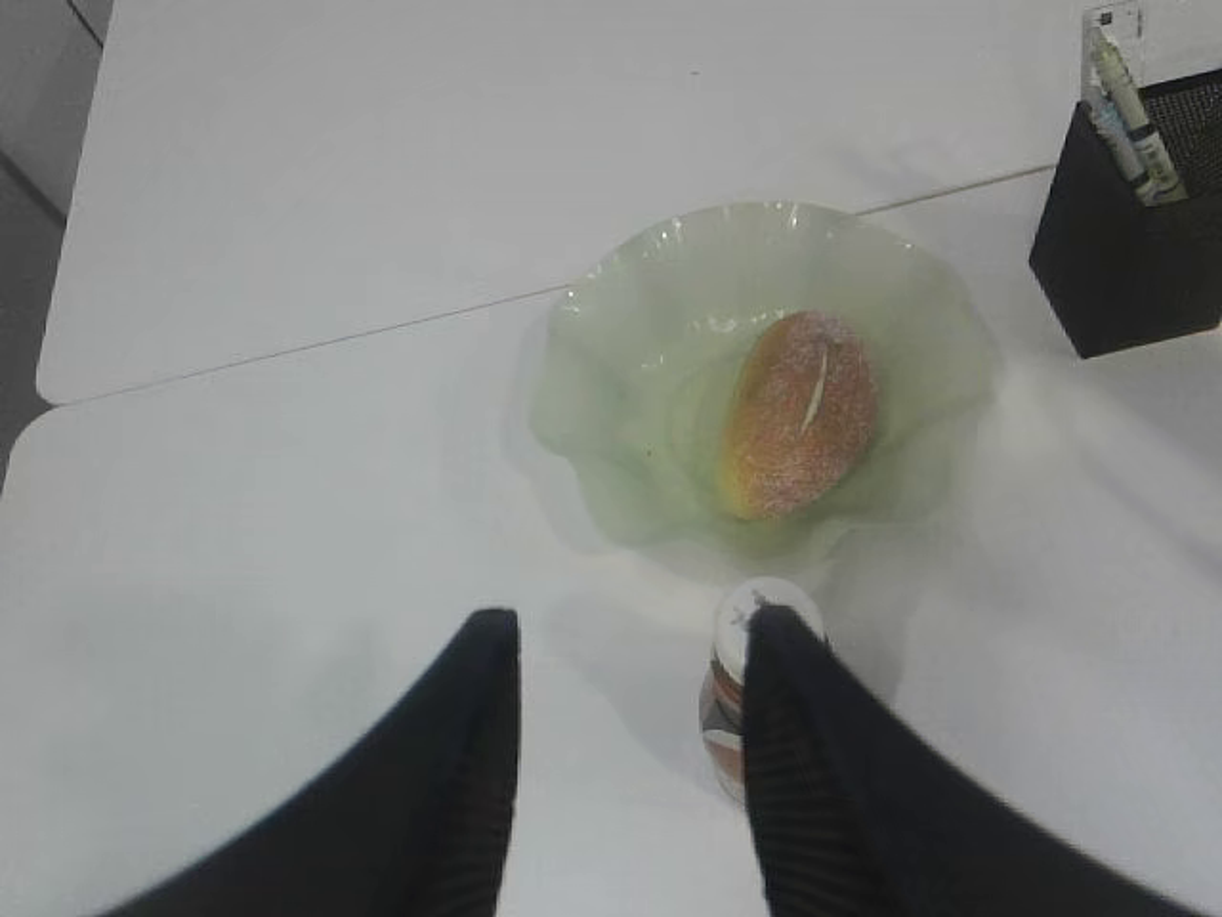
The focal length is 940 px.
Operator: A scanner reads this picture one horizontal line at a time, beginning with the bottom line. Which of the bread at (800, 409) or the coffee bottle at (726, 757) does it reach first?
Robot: the coffee bottle
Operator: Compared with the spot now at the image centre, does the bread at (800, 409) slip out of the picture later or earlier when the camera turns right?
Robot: later
